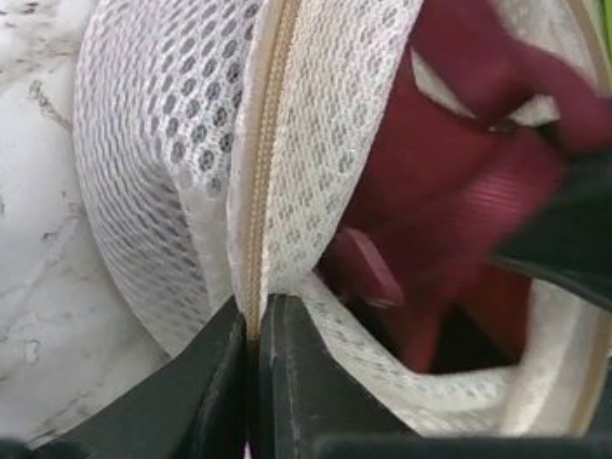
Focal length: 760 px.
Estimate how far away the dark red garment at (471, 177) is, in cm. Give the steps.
True size ≈ 6.2 cm
Opposite edges: (392, 348), (532, 47)
Apparent size = sqrt((532 - 392)^2 + (348 - 47)^2) = 332 px
Depth = focal length * true size / apparent size = 760 * 6.2 / 332 = 14.2 cm
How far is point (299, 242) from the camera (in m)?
0.125
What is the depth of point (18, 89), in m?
0.192
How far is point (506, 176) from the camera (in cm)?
13.0
